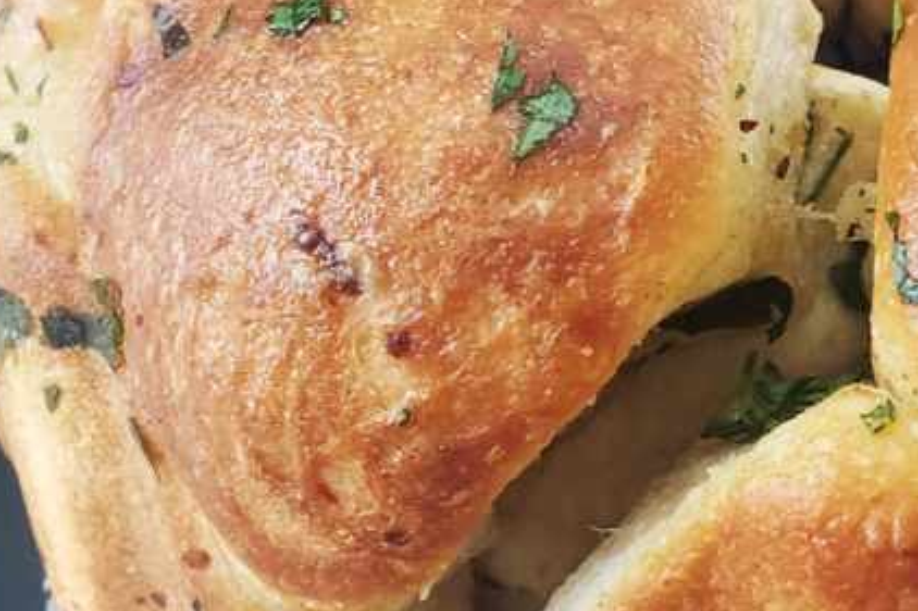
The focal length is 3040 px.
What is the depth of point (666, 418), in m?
0.266
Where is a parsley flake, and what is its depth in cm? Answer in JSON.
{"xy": [764, 403], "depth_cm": 26.0}
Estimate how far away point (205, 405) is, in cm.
24.7
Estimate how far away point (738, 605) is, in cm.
24.7
